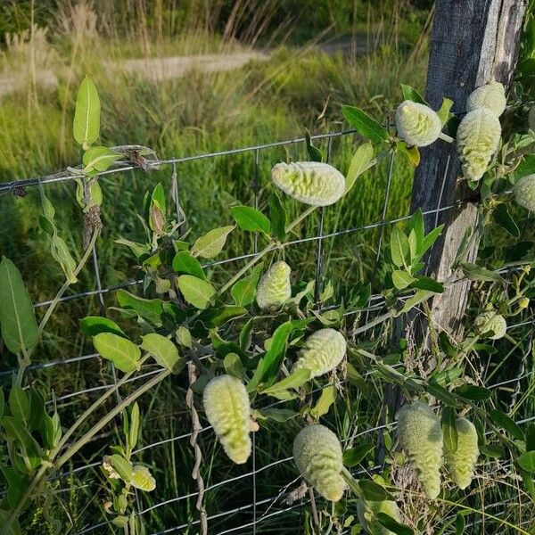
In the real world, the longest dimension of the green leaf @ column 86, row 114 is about 0.06 meters.
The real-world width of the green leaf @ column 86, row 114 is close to 0.02 meters.
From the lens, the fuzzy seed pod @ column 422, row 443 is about 0.97 meters away.
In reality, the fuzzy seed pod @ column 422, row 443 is 0.03 meters wide.
